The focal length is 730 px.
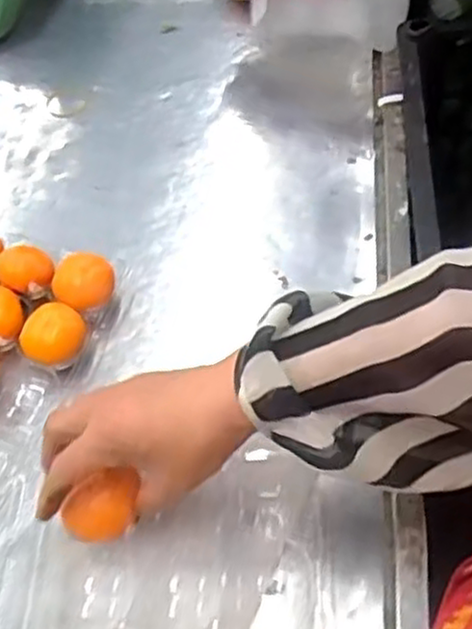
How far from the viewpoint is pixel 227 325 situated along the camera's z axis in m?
0.62

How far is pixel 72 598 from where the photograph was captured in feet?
1.61

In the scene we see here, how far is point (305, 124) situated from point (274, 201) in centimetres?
13.0

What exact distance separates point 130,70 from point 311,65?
0.21 m

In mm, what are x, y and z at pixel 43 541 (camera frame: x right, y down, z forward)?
(-127, 147, 502)

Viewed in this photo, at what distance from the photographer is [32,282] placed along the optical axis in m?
0.60

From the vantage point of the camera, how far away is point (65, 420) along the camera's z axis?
0.47 meters

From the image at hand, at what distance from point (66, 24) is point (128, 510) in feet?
2.05

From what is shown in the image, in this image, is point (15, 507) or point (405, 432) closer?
point (405, 432)

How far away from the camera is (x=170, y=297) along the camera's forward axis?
0.63 m

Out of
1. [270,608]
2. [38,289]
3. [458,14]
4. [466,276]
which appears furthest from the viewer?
[458,14]

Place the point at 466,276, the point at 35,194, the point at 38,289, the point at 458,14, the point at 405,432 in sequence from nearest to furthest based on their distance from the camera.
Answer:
the point at 466,276, the point at 405,432, the point at 38,289, the point at 35,194, the point at 458,14

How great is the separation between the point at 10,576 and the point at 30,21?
0.65 m

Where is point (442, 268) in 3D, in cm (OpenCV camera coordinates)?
(10.8, -2.5, 38.7)

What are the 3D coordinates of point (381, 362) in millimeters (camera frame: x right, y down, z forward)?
(76, 24, 389)

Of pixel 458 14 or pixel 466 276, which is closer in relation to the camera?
pixel 466 276

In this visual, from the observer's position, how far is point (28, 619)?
48.3 cm

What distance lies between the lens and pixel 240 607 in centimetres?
47.9

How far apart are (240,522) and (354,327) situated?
0.563 ft

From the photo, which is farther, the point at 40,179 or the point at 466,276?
the point at 40,179

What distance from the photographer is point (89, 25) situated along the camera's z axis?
0.86m

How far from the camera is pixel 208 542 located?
19.48 inches

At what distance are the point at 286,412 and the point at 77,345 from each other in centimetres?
22.6
